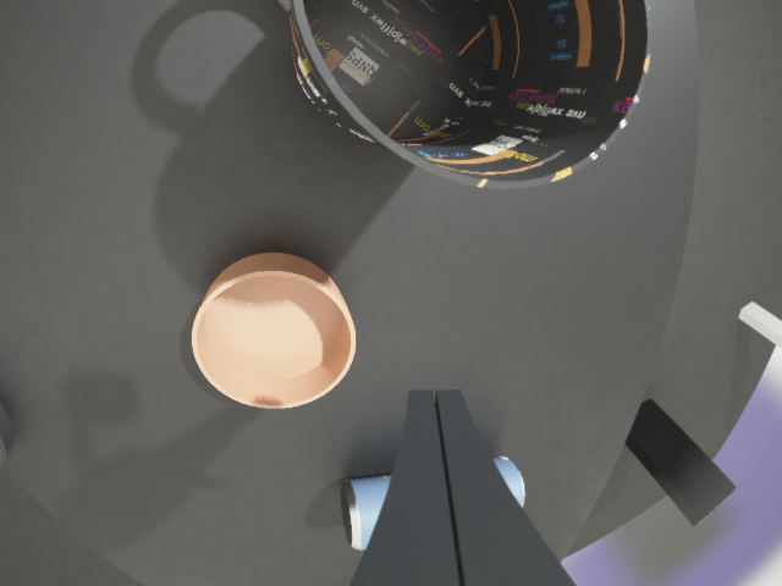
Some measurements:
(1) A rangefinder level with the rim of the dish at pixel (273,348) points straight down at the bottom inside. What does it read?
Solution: 0.020m
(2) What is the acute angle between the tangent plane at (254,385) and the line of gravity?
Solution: 4 deg
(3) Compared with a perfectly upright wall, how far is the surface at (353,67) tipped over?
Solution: 90 deg
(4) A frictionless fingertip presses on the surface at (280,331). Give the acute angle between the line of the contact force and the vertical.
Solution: 0 deg
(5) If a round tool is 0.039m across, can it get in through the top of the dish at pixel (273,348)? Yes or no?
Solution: yes
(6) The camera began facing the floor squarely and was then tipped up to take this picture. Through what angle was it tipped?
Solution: 31 deg
